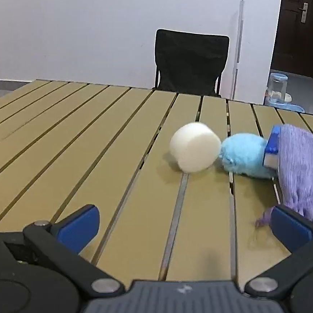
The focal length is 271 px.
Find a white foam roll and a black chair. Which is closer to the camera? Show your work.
White foam roll: pixel (195, 146), depth ≈ 32.9 cm
Black chair: pixel (191, 60), depth ≈ 129.0 cm
Compare the depths: 32.9 < 129.0
Closer: white foam roll
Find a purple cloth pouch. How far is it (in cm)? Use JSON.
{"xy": [306, 169], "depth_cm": 26.3}
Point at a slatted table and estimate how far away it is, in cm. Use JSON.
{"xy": [43, 131], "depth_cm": 40.6}
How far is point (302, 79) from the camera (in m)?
3.64
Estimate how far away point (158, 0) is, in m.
1.61
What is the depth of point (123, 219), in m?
0.26
